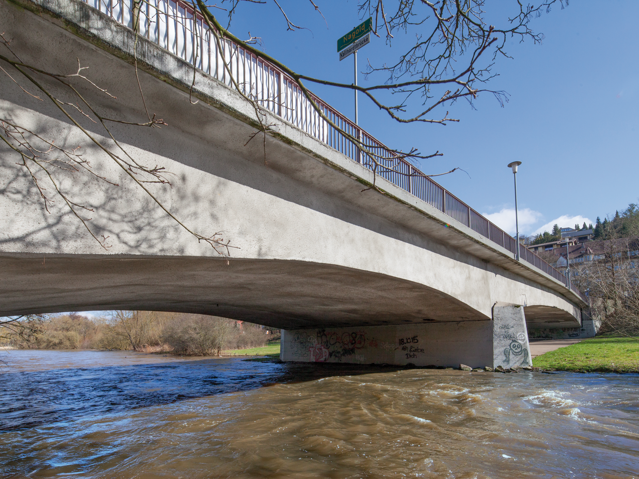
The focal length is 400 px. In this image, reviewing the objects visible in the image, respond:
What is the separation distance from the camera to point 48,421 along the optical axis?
7810mm

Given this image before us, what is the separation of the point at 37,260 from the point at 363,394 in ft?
26.0

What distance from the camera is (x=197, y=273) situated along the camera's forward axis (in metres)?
7.45

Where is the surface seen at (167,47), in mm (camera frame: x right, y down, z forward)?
(-1891, -2380, 4903)

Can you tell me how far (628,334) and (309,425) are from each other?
13.0 metres

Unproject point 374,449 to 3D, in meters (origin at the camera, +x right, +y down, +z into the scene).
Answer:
(0.74, 2.82, 5.35)

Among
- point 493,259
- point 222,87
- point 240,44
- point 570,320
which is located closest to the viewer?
point 240,44

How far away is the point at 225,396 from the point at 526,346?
35.8ft

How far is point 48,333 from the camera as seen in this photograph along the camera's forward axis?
42.1 metres

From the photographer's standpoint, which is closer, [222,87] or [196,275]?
[222,87]

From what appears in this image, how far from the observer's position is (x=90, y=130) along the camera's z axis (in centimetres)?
421

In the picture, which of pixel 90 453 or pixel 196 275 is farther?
pixel 196 275

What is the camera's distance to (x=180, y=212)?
492cm

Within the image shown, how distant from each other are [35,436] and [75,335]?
42867 millimetres

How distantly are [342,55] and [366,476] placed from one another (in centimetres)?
1115

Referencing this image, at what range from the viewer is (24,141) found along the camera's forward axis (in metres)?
3.53

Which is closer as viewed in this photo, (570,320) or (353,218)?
(353,218)

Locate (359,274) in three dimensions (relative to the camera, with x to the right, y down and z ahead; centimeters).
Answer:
(89, 79, 897)

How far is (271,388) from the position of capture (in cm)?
1155

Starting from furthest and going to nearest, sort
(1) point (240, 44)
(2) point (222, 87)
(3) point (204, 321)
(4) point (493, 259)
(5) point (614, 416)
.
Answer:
1. (3) point (204, 321)
2. (4) point (493, 259)
3. (5) point (614, 416)
4. (2) point (222, 87)
5. (1) point (240, 44)

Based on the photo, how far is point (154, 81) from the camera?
4574 millimetres

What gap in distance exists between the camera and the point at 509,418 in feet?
23.0

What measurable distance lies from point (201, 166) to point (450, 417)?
6102 mm
